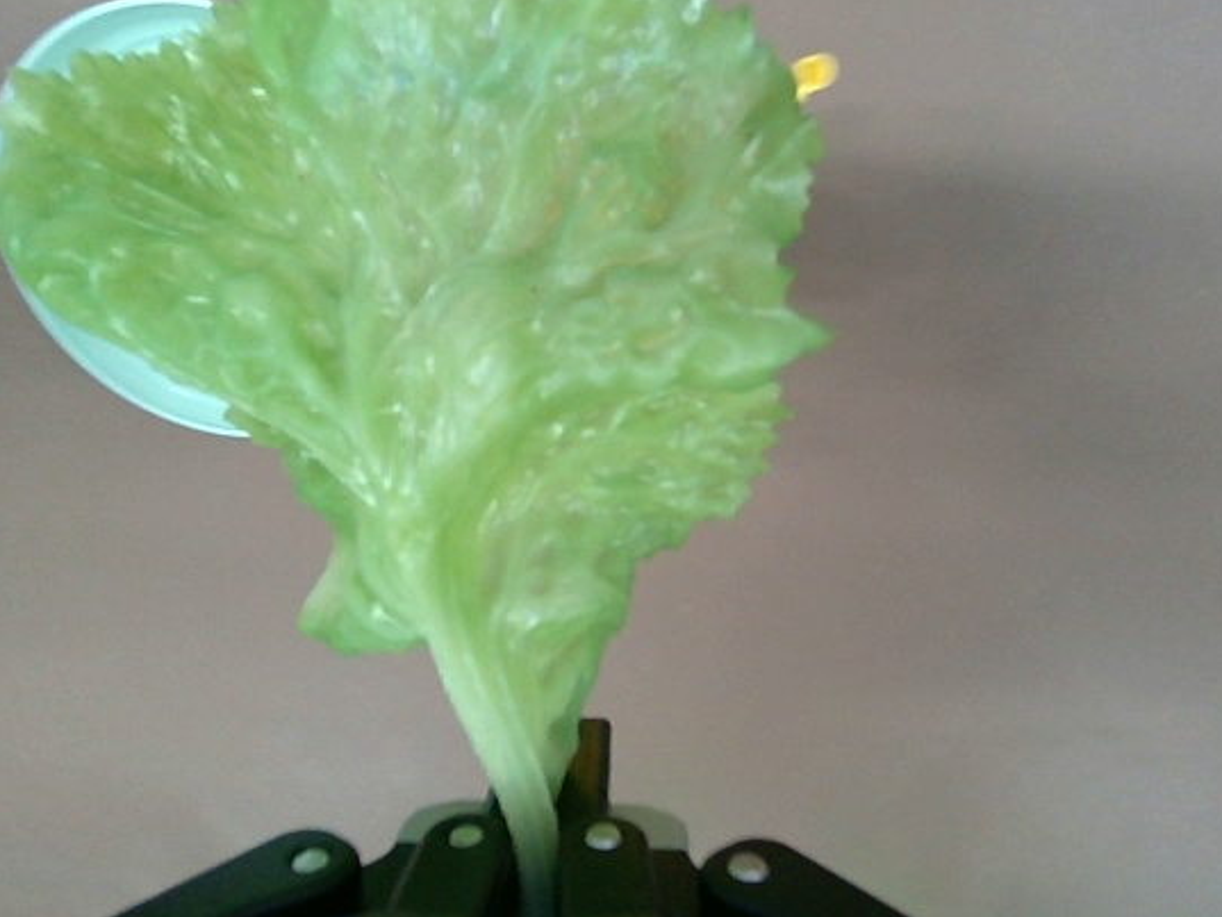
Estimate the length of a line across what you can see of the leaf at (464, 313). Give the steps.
Actual span ≈ 10.5 cm
Opposite edges: (286, 460), (776, 57)
Span in the image = √((776 - 286)² + (460 - 57)²) = 634 px
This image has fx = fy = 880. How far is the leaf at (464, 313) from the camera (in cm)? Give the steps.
Depth = focal length · actual span / span in the image = 880 · 10.5 / 634 = 14.6 cm
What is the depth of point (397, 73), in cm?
13.5
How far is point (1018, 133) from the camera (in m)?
0.388
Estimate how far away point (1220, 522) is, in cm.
47.3
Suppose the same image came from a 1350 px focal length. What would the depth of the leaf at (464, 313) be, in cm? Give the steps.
Depth = focal length · actual span / span in the image = 1350 · 10.5 / 634 = 22.4 cm
